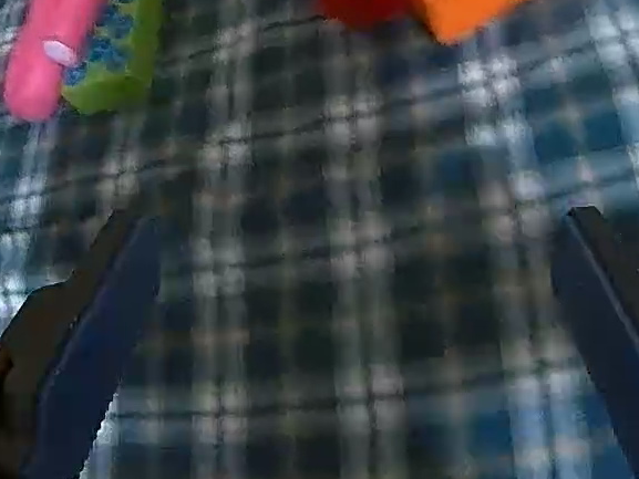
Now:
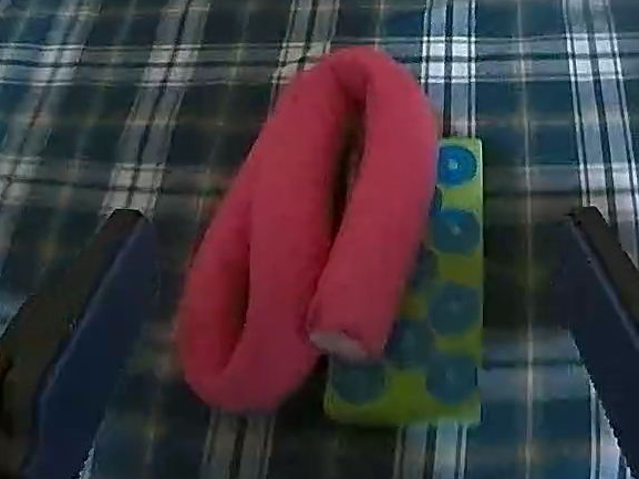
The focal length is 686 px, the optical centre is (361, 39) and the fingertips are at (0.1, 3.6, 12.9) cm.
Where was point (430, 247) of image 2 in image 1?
[113, 2]
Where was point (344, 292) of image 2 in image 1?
[57, 23]
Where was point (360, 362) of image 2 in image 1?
[74, 64]
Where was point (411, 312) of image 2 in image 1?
[99, 35]
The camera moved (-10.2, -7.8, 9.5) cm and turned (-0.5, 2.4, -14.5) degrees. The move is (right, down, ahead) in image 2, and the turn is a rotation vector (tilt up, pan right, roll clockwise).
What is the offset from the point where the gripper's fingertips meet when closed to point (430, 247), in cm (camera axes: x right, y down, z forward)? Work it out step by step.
Same point in image 1: (113, 2)
Lens distortion: small
With the camera's turn undone = (113, 2) rotated by (0.5, -2.4, 14.5) degrees = (98, -70)
Shift in x = 98 - 430 = -332 px
Pixels from centre = 98 - 361 = -263 px
Depth = (focal length * move right - pixels from centre * move ahead) / shift = (686 * (-10.2) - (-263) * 9.5) / (-332) = (-6997.2 - (-2498.5)) / (-332) = -4498.7 / (-332) = 13.6 cm
Right of the camera ~ 1.4 cm
Down from the camera ~ 4.3 cm
From the fingertips = (right, down, depth) - fingertips = (1.4, 4.3, 13.6) - (0.1, 3.6, 12.9) = (1.3, 0.7, 0.7) cm
Between the fingers? yes
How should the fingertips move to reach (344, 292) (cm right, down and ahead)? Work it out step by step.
Same point in image 1: (57, 23)
Lens distortion: large, but it mostly cancels out here
With the camera's turn undone = (57, 23) rotated by (0.5, -2.4, 14.5) degrees = (37, -64)
Shift in y = -64 - 292 = -356 px
Pixels from centre = -64 - 39 = -103 px
Depth = (focal length * move down - pixels from centre * move ahead) / shift = (686 * (-7.8) - (-103) * 9.5) / (-356) = (-5350.8 - (-978.5)) / (-356) = -4372.3 / (-356) = 12.3 cm
Right of the camera ~ -0.3 cm
Down from the camera ~ 4.8 cm
From the fingertips = (right, down, depth) - fingertips = (-0.3, 4.8, 12.3) - (0.1, 3.6, 12.9) = (-0.4, 1.2, -0.6) cm
Between the fingers? yes
